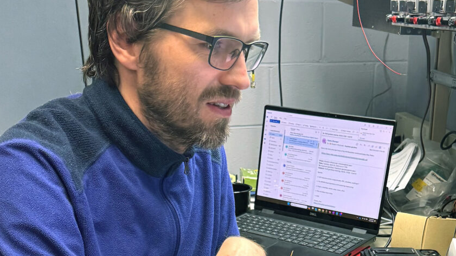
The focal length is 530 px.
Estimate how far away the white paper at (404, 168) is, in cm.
169.8
